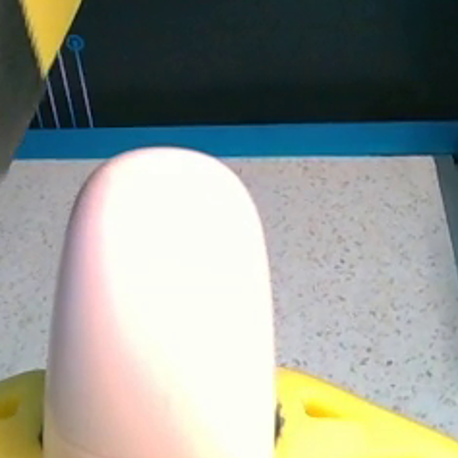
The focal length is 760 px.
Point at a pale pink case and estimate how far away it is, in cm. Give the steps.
Position in the image: (159, 315)
Endpoints: (47, 377), (275, 377)
Apparent size = 275 - 47 = 228 px
Physical size ~ 1.9 cm
Distance = focal length * physical size / apparent size = 760 * 1.9 / 228 = 6.3 cm
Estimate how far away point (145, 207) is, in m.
0.065
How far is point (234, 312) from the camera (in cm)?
6.1
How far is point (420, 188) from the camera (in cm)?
61.0
